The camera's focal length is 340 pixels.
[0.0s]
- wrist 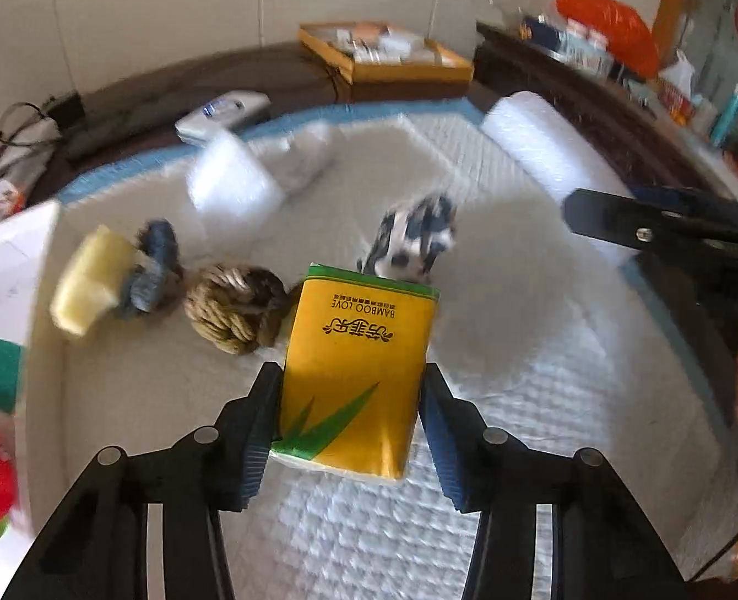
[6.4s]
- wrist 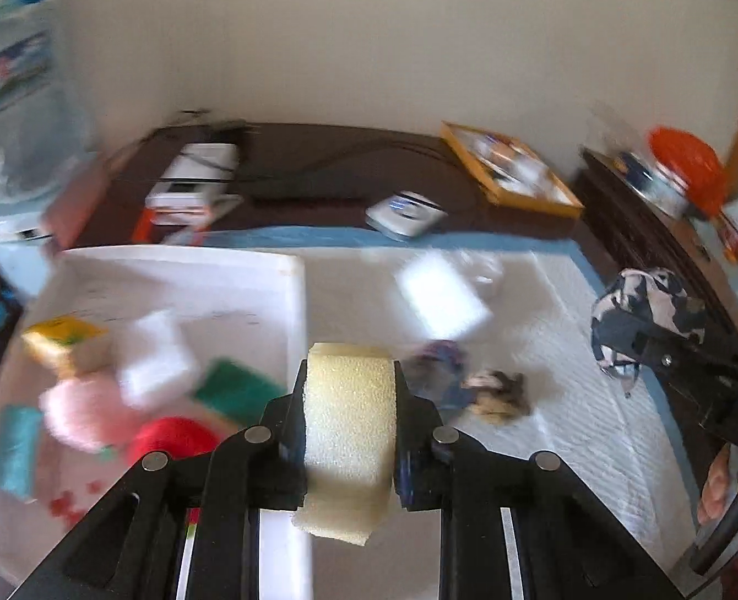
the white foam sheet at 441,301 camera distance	11.5 inches
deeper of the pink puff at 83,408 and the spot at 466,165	The spot at 466,165
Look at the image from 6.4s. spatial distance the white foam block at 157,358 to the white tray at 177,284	4.4 inches
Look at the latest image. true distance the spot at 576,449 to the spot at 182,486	12.5 inches
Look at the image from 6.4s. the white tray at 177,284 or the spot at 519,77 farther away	The spot at 519,77
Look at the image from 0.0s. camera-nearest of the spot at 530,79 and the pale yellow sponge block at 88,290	The pale yellow sponge block at 88,290
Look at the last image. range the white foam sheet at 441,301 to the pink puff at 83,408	11.5 inches
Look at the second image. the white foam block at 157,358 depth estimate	7.7 inches
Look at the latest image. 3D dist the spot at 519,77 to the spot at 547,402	27.6 inches
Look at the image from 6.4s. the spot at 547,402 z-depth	11.1 inches
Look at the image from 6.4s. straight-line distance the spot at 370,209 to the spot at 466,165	10.5 inches
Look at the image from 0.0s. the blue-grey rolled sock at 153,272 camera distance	5.2 inches
